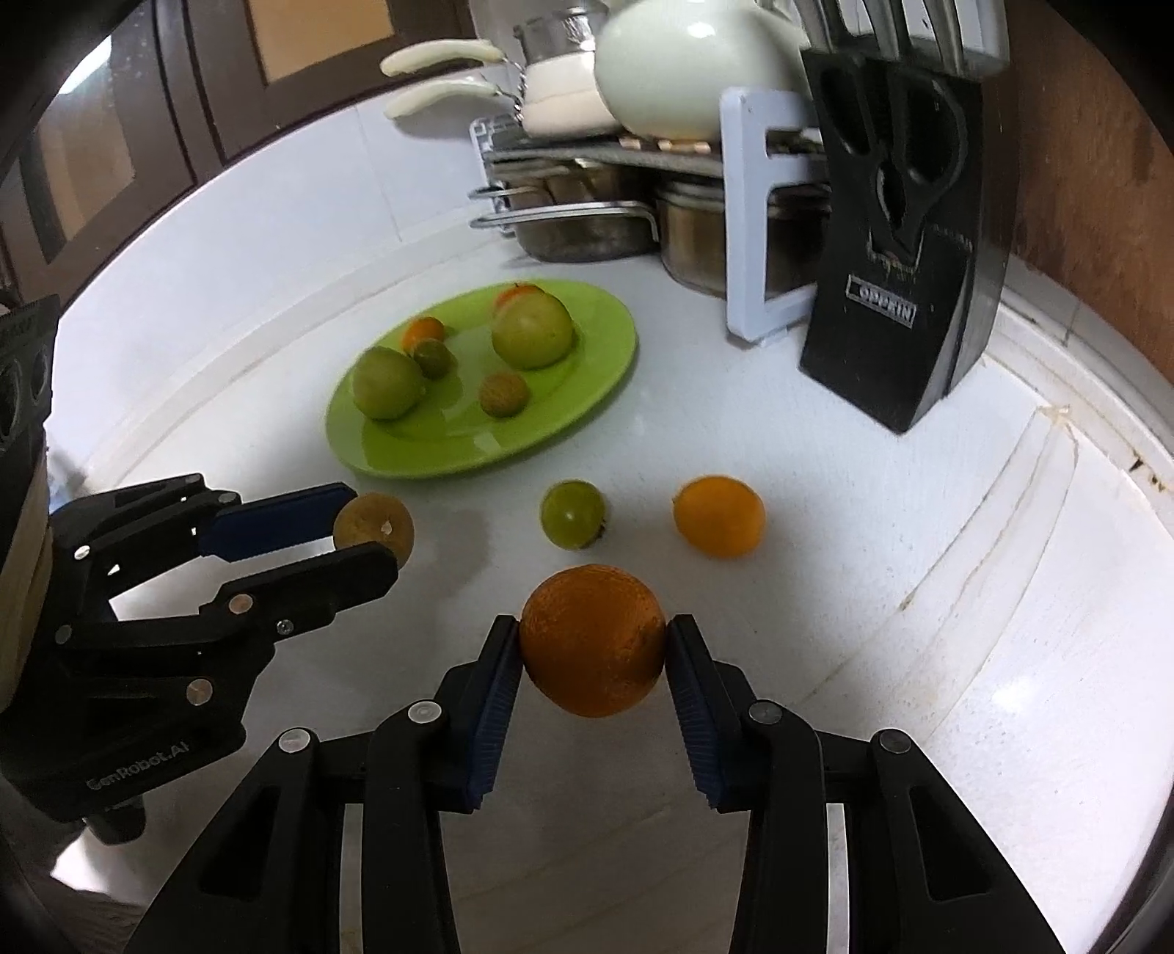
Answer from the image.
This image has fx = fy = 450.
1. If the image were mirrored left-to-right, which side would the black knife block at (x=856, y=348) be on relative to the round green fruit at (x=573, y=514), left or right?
Left
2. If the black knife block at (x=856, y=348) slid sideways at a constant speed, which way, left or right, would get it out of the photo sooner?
Right
